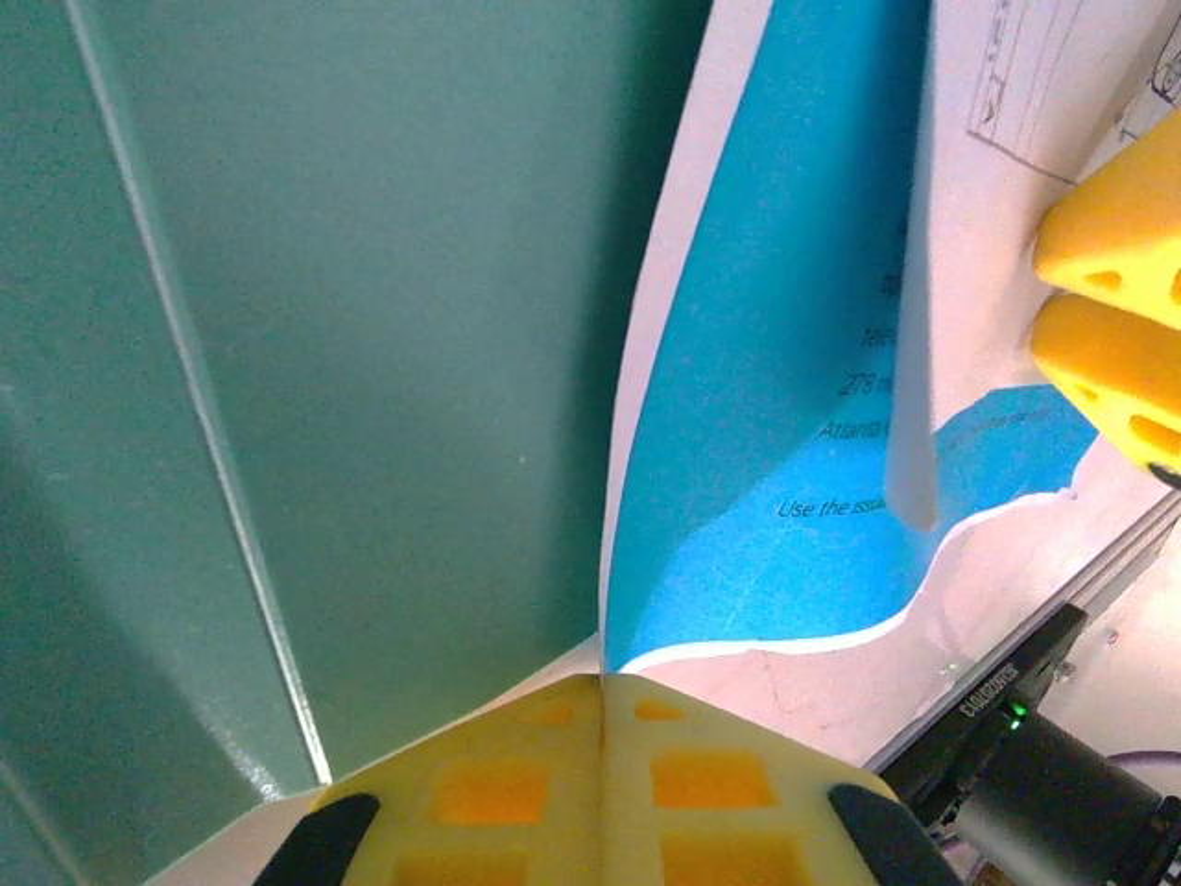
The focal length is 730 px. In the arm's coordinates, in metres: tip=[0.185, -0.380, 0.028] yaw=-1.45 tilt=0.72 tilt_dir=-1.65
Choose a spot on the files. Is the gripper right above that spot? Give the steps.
Files: at (775, 370)
Going straight down, the gripper lands at: (566, 675)
Gap right in the picture ≈ 0.033 m
Gap up in the picture ≈ 0.037 m
Picture right, in the arm's axes = (cos(yaw), sin(yaw)) = (cos(-1.45), sin(-1.45)) = (0.121, -0.993)
Picture up, in the arm's axes = (-sin(yaw), cos(yaw)) = (0.993, 0.121)
Move = gap right × picture right + gap up × picture up = 0.033 × (0.121, -0.993) + 0.037 × (0.993, 0.121) = (0.041, -0.028) m
Target = tip + move = (0.185, -0.380) + (0.041, -0.028) = (0.226, -0.408) m
Length of the move = √(0.041² + (-0.028)²) = 0.050 m
Lined up (within 0.02 m)? 0.050 ≥ 0.02, so no
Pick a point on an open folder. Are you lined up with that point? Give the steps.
Open folder: at (369, 333)
Going straight down, the gripper lands at: (566, 675)
Gap right in the picture ≈ -0.017 m
Gap up in the picture ≈ 0.056 m
Picture right, in the arm's axes = (cos(yaw), sin(yaw)) = (cos(-1.45), sin(-1.45)) = (0.121, -0.993)
Picture up, in the arm's axes = (-sin(yaw), cos(yaw)) = (0.993, 0.121)
Move = gap right × picture right + gap up × picture up = -0.017 × (0.121, -0.993) + 0.056 × (0.993, 0.121) = (0.054, 0.024) m
Target = tip + move = (0.185, -0.380) + (0.054, 0.024) = (0.239, -0.356) m
Length of the move = √(0.054² + 0.024²) = 0.059 m
Lined up (within 0.02 m)? 0.059 ≥ 0.02, so no
